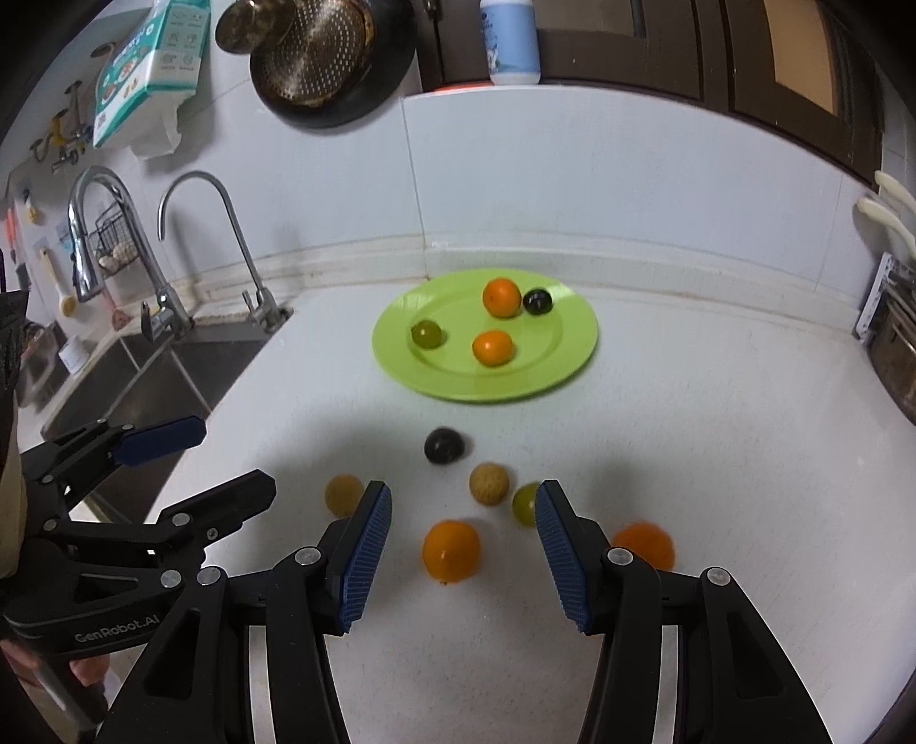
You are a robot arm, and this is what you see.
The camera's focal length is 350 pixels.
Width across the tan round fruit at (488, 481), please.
I'd put it at 25 millimetres.
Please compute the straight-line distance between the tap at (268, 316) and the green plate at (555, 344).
I'd say 379 millimetres.
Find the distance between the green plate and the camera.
The depth is 312 millimetres.
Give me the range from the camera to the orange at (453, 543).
That's 175 millimetres.
